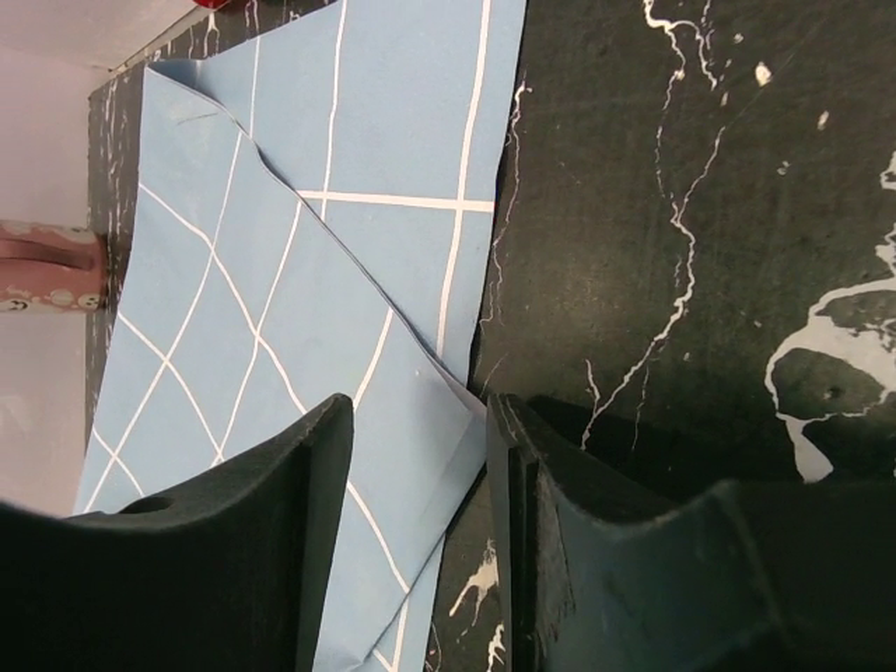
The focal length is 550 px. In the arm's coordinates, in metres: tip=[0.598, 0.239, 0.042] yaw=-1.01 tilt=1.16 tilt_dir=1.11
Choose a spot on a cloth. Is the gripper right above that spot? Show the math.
Cloth: pixel (356, 119)
Spot straight below the gripper: (473, 399)
Error right in the image ≈ -0.059 m
Error up in the image ≈ 0.101 m
Image right, in the arm's axes = (cos(yaw), sin(yaw)) = (cos(-1.01), sin(-1.01)) = (0.532, -0.847)
Image up, in the arm's axes = (-sin(yaw), cos(yaw)) = (0.847, 0.532)
Move = error right × image right + error up × image up = -0.059 × (0.532, -0.847) + 0.101 × (0.847, 0.532) = (0.054, 0.104) m
Target = tip + move = (0.598, 0.239) + (0.054, 0.104) = (0.652, 0.343) m
Length of the move = √(0.054² + 0.104²) = 0.117 m
Lined up (within 0.02 m)? 0.117 ≥ 0.02, so no
